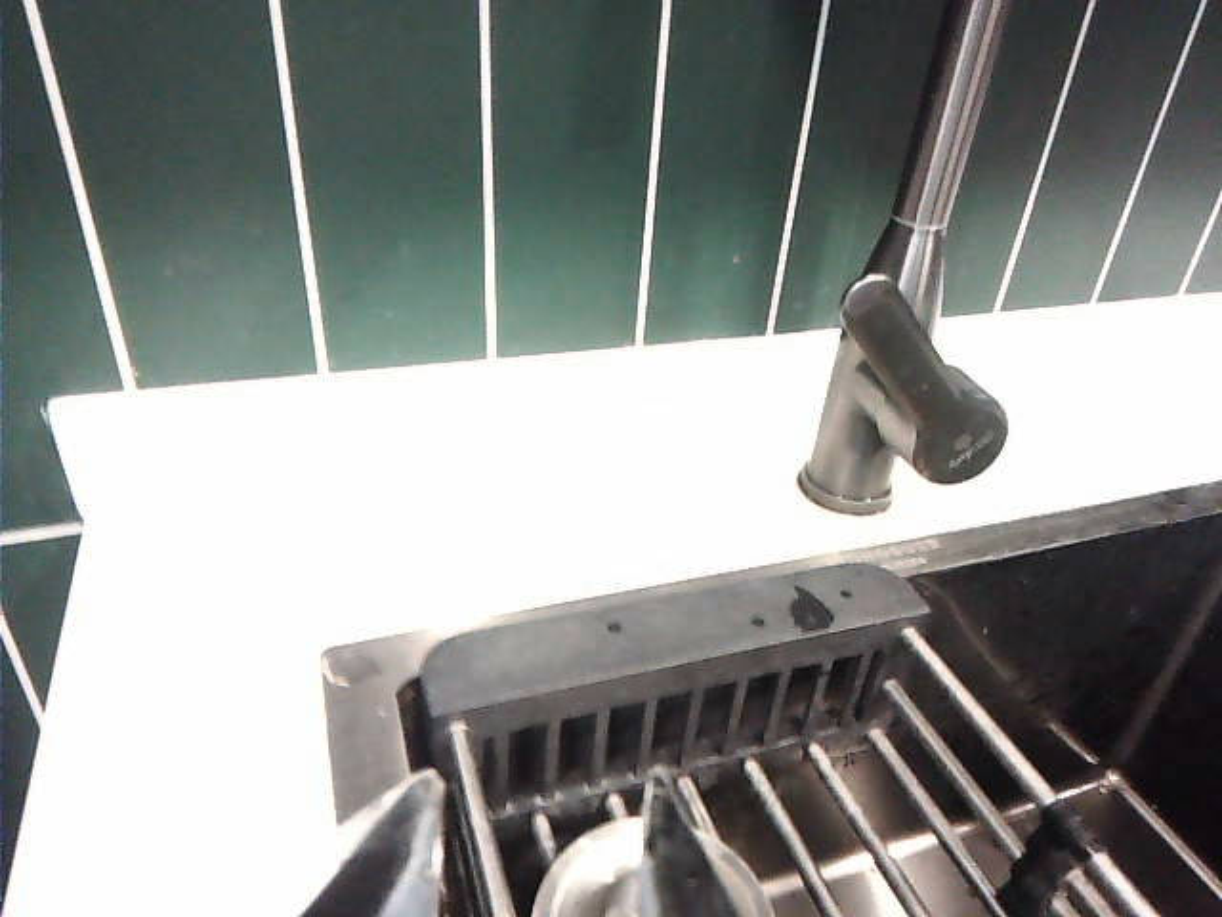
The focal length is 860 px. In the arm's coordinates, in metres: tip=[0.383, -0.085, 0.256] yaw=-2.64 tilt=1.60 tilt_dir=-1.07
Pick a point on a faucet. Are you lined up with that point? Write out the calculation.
Faucet: at (900, 384)
Where the gripper would land if lowered straight down: below the image
Offset right in the image ≈ 0.118 m
Offset up in the image ≈ 0.258 m
Image right, in the arm's axes = (cos(yaw), sin(yaw)) = (cos(-2.64), sin(-2.64)) = (-0.877, -0.481)
Image up, in the arm's axes = (-sin(yaw), cos(yaw)) = (0.481, -0.877)
Move = offset right × image right + offset up × image up = 0.118 × (-0.877, -0.481) + 0.258 × (0.481, -0.877) = (0.021, -0.283) m
New position = tip + move = (0.383, -0.085) + (0.021, -0.283) = (0.404, -0.368) m
Distance to move = √(0.021² + (-0.283)²) = 0.284 m
Lined up (within 0.02 m)? 0.284 ≥ 0.02, so no
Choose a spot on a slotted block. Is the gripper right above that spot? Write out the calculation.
Slotted block: at (669, 650)
Where the gripper would land if lowered straight down: below the image
Offset right in the image ≈ 0.026 m
Offset up in the image ≈ 0.199 m
Image right, in the arm's axes = (cos(yaw), sin(yaw)) = (cos(-2.64), sin(-2.64)) = (-0.877, -0.481)
Image up, in the arm's axes = (-sin(yaw), cos(yaw)) = (0.481, -0.877)
Move = offset right × image right + offset up × image up = 0.026 × (-0.877, -0.481) + 0.199 × (0.481, -0.877) = (0.073, -0.187) m
New position = tip + move = (0.383, -0.085) + (0.073, -0.187) = (0.456, -0.272) m
Distance to move = √(0.073² + (-0.187)²) = 0.201 m
Lined up (within 0.02 m)? 0.201 ≥ 0.02, so no
